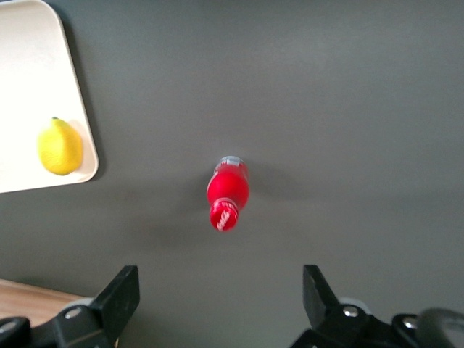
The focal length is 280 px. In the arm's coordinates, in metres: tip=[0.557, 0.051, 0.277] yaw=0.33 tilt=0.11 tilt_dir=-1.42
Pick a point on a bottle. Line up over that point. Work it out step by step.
Bottle: at (228, 191)
Where the gripper would land: (228, 199)
Error right in the picture ≈ -0.001 m
Error up in the picture ≈ 0.003 m
Picture right, in the arm's axes = (cos(yaw), sin(yaw)) = (cos(0.33), sin(0.33)) = (0.946, 0.324)
Picture up, in the arm's axes = (-sin(yaw), cos(yaw)) = (-0.324, 0.946)
Move = error right · picture right + error up · picture up = -0.001 · (0.946, 0.324) + 0.003 · (-0.324, 0.946) = (-0.002, 0.003) m
New position = tip + move = (0.557, 0.051) + (-0.002, 0.003) = (0.555, 0.054) m
Distance to move = √((-0.002)² + 0.003²) = 0.004 m
Lined up already (within 0.02 m)? 0.004 < 0.02, so yes
